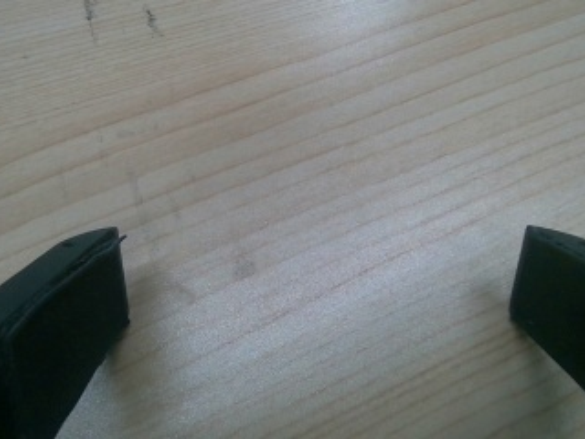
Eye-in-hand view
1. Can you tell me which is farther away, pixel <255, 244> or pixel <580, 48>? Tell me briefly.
Pixel <580, 48> sits farther back.
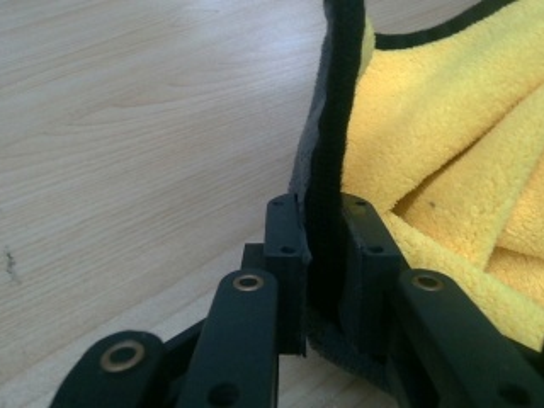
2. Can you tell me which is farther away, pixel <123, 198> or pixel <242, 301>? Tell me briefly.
Pixel <123, 198> sits farther back.
